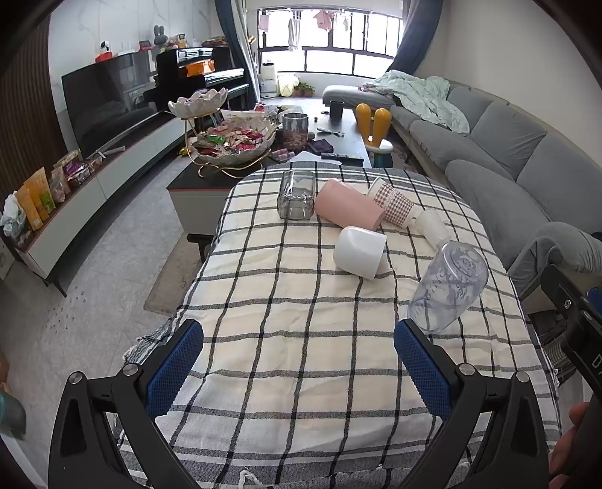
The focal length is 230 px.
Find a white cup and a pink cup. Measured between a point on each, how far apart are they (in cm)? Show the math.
White cup: at (358, 248), depth ≈ 29.4 cm
Pink cup: at (339, 202), depth ≈ 36.4 cm
Difference across the image ≈ 7.7 cm
Depth difference = 36.4 - 29.4 = 7.0 cm
Distance = sqrt(difference across the image^2 + depth difference^2) = sqrt(7.7^2 + 7.0^2) = 10.4 cm
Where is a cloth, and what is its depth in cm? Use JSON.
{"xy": [297, 388], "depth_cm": 22.7}
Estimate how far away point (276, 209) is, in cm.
43.3
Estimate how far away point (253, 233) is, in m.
0.389
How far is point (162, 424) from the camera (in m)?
0.177
